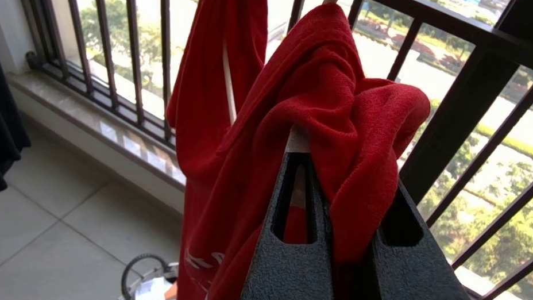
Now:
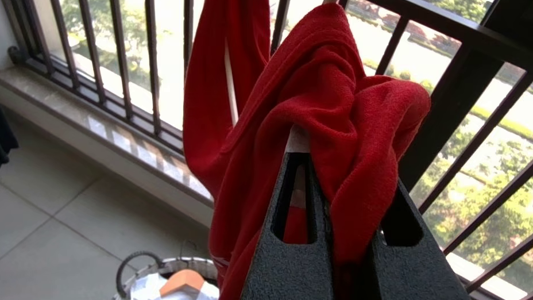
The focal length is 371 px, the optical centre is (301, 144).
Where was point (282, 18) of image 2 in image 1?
hidden
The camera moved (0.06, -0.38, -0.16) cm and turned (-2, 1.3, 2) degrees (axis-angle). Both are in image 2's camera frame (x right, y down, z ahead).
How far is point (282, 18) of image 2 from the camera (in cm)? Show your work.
Match in image 1: hidden, so can't triangulate
Depth ≈ 81.5 cm
